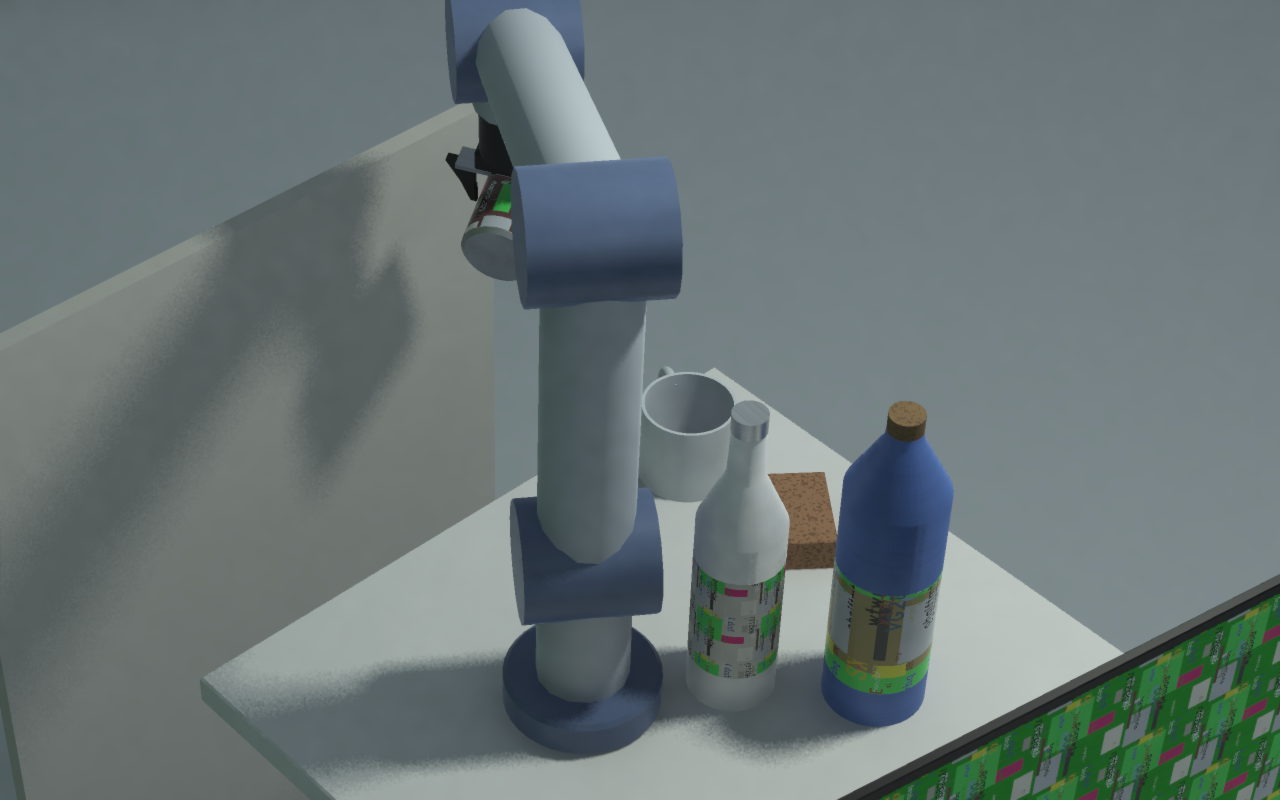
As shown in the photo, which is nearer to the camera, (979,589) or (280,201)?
(979,589)

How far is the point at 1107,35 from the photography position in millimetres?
4548

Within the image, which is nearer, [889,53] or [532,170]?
[532,170]

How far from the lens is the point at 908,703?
7.478 ft

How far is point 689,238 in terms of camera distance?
4103mm

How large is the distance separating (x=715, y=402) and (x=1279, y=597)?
778 mm

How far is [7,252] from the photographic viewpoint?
4.03 metres

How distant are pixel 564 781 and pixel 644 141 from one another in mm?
2176

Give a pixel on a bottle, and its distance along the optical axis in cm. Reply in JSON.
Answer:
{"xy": [887, 574], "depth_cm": 216.8}

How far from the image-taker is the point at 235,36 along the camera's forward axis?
4.47 metres

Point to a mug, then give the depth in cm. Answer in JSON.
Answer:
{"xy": [684, 434], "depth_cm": 243.1}

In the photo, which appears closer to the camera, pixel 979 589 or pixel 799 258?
pixel 979 589

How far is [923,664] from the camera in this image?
226.2 cm

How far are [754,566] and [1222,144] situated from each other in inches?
92.89

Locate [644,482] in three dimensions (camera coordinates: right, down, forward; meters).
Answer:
(0.004, 0.075, 2.498)

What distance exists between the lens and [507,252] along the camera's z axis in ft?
8.29

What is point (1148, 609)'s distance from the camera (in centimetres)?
354.6

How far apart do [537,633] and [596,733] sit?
9.5 centimetres

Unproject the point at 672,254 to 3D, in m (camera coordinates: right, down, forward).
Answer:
(0.023, -0.102, 1.925)
